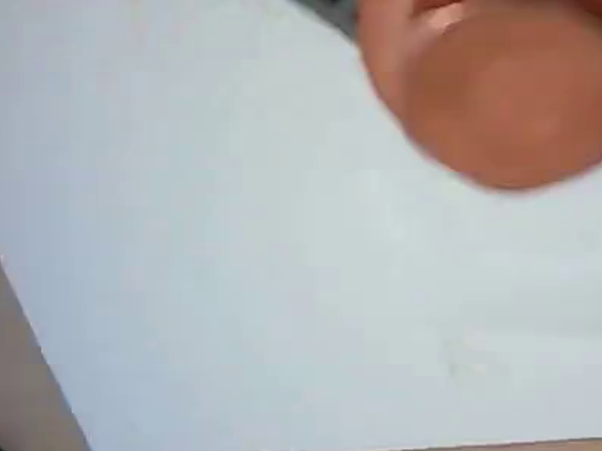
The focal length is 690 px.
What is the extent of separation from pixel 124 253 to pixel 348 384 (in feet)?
0.298

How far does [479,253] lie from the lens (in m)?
0.211

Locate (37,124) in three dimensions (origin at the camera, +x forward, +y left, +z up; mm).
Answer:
(237, 88, 34)

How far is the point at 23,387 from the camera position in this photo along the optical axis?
26.4 centimetres

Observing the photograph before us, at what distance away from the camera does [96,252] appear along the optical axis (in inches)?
9.73

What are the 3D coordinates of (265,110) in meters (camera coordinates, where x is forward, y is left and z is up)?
(0.216, 0.011, 0.036)

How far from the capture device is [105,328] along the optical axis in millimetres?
253

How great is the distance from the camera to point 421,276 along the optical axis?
0.719 feet

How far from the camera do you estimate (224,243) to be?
0.233 meters

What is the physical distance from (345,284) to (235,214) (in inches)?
1.70

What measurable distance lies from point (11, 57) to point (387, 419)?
176 mm

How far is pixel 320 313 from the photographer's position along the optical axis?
0.234m

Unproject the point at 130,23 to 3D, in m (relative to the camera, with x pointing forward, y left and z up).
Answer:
(0.218, 0.053, 0.063)

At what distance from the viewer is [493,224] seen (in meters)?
0.206

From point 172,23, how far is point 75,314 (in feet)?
0.363

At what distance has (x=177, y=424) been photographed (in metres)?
0.259

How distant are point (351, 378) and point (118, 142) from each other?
4.44 inches

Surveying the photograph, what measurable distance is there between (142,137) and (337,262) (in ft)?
0.250
